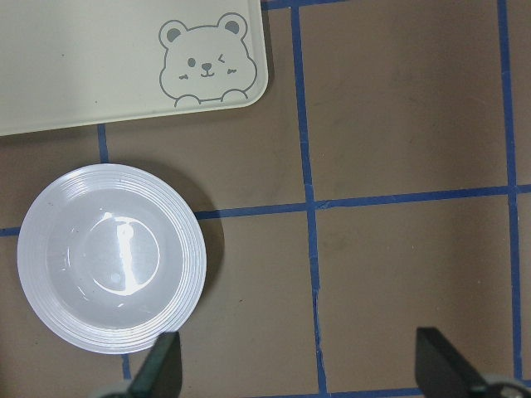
I need to move sideways to line up with the plate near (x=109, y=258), and the move is 20.8 cm left.
Looking down the gripper's axis, the fingertips are behind the plate by 31.4 cm.
